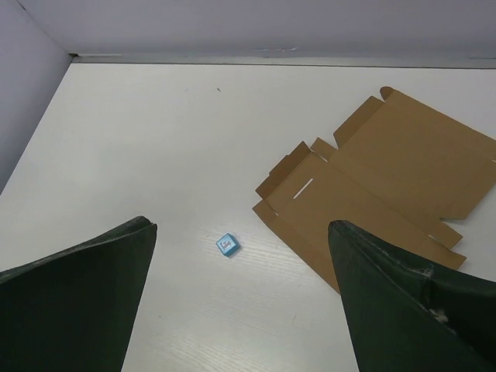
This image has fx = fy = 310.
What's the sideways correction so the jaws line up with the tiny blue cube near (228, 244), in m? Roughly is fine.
0.03 metres to the left, roughly.
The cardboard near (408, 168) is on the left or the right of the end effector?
Right, I think.
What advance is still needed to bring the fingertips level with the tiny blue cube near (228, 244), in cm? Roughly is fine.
About 18 centimetres, forward only.
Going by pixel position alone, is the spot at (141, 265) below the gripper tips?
Yes.
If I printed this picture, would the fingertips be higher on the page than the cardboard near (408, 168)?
No.
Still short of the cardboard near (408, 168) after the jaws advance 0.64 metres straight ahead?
no
